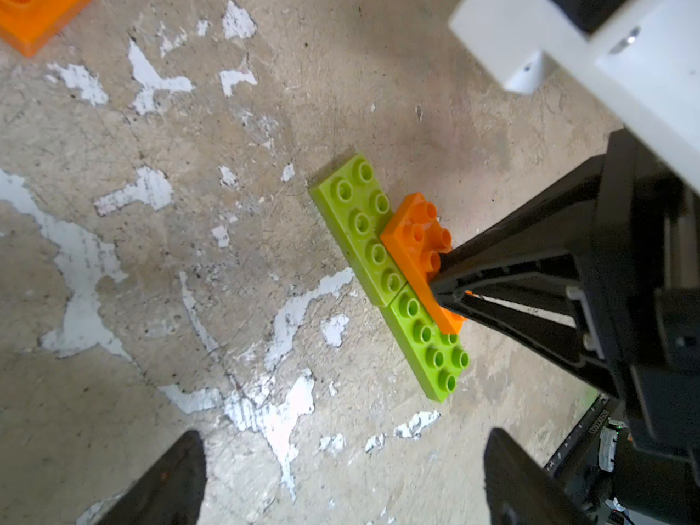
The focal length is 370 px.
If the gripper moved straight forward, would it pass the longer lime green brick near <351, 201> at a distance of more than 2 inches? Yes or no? no
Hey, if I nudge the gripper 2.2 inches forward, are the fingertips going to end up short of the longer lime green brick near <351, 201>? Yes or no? yes
